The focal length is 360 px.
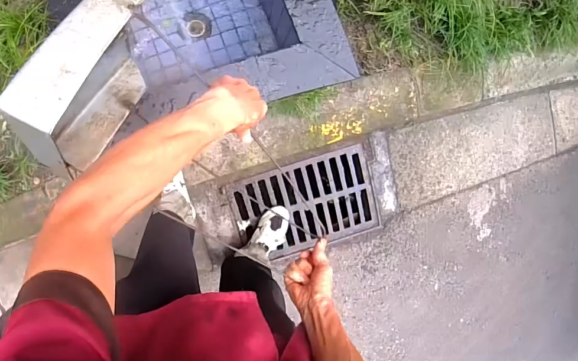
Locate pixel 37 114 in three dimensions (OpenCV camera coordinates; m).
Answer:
(-0.300, -0.094, 0.365)

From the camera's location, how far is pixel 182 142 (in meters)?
0.34

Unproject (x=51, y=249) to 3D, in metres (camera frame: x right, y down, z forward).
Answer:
(-0.167, 0.046, 0.214)

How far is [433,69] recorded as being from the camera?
3.747ft

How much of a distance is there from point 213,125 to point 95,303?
23.1 centimetres

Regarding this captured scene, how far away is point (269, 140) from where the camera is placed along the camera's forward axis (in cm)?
111.9

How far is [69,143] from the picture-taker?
0.63 m

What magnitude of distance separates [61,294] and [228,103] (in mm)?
276

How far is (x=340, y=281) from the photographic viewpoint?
1291 millimetres

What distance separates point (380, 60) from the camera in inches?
43.86

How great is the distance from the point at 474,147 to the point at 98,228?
4.583ft

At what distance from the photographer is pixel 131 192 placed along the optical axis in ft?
0.92

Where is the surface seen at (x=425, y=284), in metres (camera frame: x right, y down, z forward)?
(0.573, 0.385, 1.356)

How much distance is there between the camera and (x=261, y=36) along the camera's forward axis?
3.404 ft

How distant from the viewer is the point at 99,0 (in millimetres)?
417

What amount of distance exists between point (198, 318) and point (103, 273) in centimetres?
24.9
